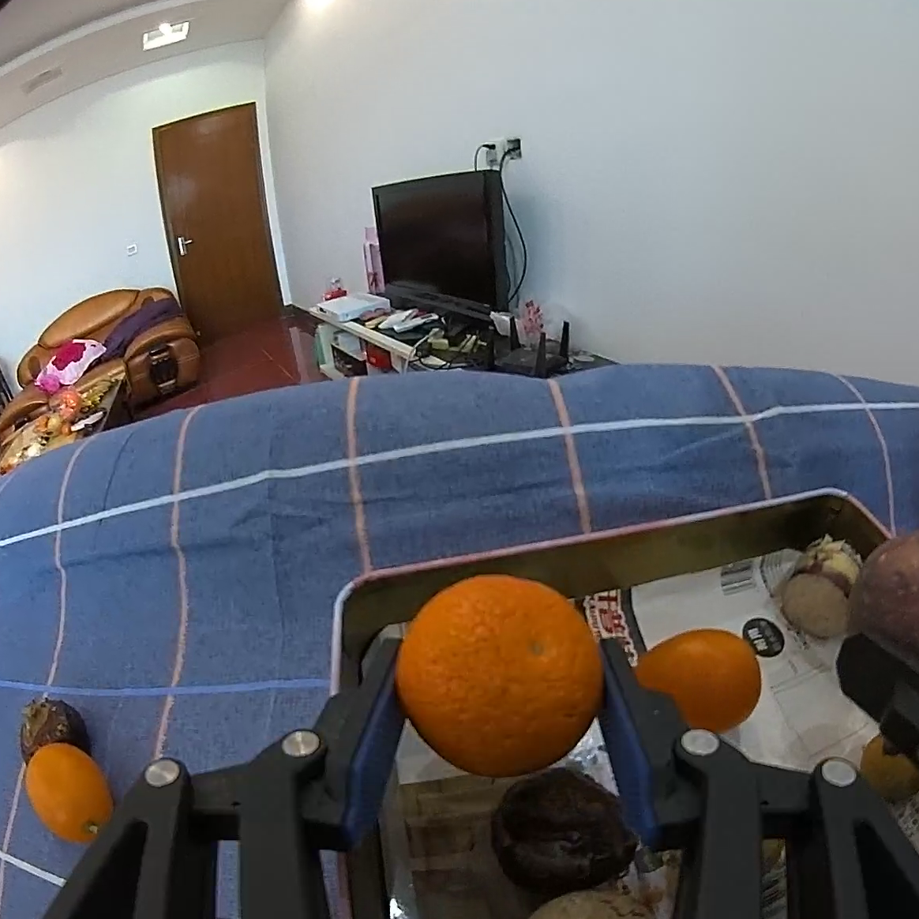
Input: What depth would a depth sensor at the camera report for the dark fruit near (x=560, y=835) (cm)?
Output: 9.6 cm
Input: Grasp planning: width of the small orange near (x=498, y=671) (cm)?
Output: 4.3 cm
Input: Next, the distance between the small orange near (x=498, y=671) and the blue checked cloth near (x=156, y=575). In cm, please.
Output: 18.3 cm
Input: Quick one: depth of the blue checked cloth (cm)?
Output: 18.2 cm
